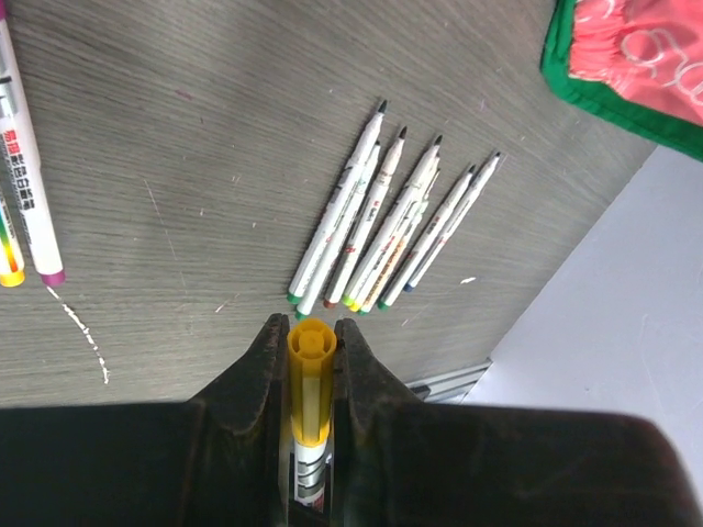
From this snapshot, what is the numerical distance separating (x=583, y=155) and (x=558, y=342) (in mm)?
331

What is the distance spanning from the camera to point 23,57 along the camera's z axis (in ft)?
0.456

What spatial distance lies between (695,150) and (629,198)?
1.150 ft

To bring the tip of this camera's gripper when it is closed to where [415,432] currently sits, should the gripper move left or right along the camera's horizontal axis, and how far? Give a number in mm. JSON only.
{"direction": "right", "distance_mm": 19}

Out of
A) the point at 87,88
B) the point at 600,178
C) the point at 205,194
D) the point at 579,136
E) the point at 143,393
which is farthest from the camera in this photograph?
the point at 600,178

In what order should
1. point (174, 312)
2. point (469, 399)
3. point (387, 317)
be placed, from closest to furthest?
point (174, 312)
point (387, 317)
point (469, 399)

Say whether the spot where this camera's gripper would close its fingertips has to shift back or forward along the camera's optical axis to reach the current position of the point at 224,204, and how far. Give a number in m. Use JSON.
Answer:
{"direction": "forward", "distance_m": 0.080}

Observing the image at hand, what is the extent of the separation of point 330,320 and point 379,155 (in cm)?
14.0

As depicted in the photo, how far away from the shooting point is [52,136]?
158mm

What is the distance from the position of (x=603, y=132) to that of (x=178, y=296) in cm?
45.9

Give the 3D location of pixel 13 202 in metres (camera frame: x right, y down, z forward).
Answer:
(-0.123, -0.022, 0.162)

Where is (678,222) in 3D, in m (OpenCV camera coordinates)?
(0.428, -0.054, 0.655)

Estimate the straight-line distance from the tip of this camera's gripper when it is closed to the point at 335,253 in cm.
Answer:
15.2

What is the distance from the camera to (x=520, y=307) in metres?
0.718

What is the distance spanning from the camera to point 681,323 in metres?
0.646

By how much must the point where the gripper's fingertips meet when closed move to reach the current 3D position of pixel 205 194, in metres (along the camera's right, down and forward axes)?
(-0.054, -0.051, 0.069)

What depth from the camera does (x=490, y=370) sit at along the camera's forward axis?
2.610ft

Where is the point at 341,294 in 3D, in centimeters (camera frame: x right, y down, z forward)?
(-0.8, 2.2, 33.6)

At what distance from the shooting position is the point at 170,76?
0.174 m

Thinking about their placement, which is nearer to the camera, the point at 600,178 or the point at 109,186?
the point at 109,186

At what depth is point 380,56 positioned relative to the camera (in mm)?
238

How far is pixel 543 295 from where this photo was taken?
0.749m

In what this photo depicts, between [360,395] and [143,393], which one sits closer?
[360,395]

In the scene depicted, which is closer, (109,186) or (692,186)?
(109,186)

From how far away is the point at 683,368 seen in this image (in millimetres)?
641

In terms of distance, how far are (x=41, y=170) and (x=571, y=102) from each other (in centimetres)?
37.8

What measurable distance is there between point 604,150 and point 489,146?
0.804 ft
